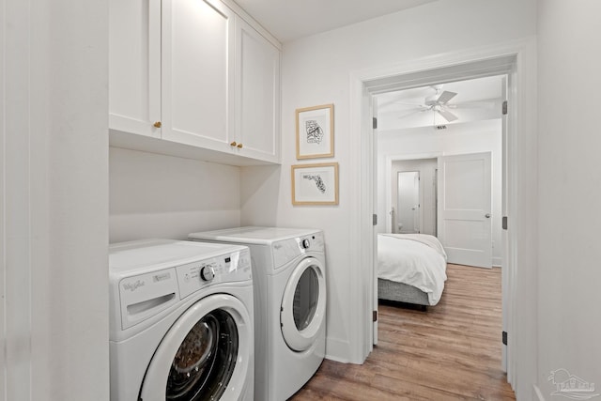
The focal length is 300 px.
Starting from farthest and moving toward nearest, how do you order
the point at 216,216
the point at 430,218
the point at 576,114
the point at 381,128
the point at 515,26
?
the point at 430,218 > the point at 381,128 > the point at 216,216 > the point at 515,26 > the point at 576,114

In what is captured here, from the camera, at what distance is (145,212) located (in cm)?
182

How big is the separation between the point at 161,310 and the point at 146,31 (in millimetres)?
1228

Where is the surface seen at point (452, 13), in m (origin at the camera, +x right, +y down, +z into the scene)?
(0.94, -1.16, 1.89)

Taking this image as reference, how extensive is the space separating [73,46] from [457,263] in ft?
19.2

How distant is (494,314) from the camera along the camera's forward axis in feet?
9.88

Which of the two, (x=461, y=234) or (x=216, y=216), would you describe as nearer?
(x=216, y=216)

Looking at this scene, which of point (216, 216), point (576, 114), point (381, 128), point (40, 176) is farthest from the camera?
point (381, 128)

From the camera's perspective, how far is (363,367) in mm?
2084

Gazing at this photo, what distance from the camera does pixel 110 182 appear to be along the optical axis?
63.8 inches

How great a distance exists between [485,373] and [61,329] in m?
2.38

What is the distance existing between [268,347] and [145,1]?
178 cm

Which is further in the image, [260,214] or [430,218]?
[430,218]

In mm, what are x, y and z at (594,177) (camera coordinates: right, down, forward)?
(976, -75, 1009)

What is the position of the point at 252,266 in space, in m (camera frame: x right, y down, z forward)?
(-0.26, 0.36, 1.64)

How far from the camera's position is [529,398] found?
1.68 meters

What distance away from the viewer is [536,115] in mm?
1659

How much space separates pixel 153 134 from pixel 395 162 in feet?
18.0

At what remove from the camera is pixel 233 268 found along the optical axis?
4.41ft

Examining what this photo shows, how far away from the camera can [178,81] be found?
1.56 m

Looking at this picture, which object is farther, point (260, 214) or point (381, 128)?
point (381, 128)

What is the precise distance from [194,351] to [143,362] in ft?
1.05

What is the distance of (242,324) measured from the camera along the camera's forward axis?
1.36 m
